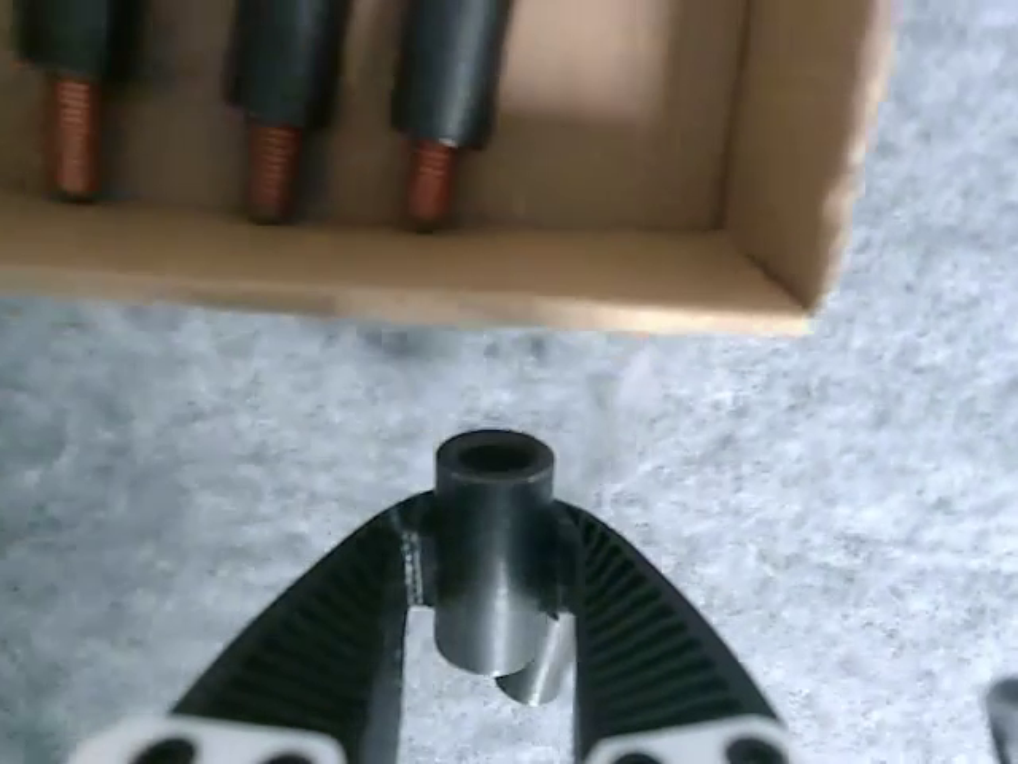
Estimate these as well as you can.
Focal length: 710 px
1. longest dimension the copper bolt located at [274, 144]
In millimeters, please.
17 millimeters.
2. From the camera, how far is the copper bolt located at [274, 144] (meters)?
0.129 meters.
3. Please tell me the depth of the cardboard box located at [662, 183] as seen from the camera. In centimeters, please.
14.1 centimeters.
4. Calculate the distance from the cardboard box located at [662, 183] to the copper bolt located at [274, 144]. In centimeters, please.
7.3 centimeters.
